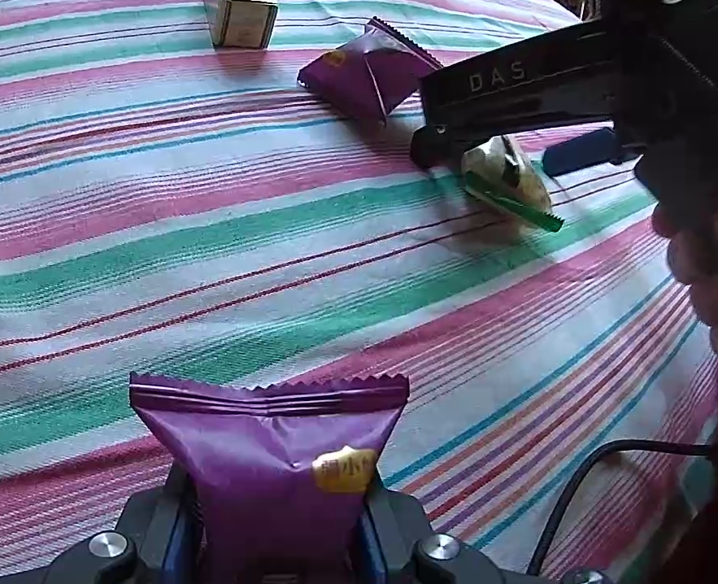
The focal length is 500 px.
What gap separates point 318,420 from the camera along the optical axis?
9.2 cm

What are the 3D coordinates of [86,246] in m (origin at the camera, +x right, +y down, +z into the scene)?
(-0.086, -0.016, 0.144)

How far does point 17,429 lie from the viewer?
10.3 cm

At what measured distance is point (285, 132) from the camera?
213mm

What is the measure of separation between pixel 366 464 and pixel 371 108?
0.193 m

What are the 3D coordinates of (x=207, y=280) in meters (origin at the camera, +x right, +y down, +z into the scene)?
(-0.047, -0.004, 0.153)

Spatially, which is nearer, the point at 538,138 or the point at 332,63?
the point at 332,63

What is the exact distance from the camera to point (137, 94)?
0.648 feet

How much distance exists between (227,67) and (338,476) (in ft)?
0.711

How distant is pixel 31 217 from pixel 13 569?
11.3cm

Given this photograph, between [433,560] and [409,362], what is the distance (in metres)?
0.090

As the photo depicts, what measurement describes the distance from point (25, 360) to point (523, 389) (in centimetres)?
16.3

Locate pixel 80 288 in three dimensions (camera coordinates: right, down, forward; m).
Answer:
(-0.083, -0.002, 0.134)

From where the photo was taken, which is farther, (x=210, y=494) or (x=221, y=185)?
(x=221, y=185)

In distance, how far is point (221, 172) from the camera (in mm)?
184

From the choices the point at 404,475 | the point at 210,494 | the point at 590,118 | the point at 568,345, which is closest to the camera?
the point at 210,494

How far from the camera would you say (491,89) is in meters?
0.177

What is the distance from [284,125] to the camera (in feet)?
0.708

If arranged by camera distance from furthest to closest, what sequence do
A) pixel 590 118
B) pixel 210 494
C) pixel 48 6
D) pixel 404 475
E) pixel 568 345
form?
pixel 48 6 > pixel 568 345 > pixel 590 118 > pixel 404 475 > pixel 210 494

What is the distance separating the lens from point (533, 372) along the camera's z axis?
0.588ft

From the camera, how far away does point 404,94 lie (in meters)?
0.233

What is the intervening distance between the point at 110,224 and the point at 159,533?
0.113 m
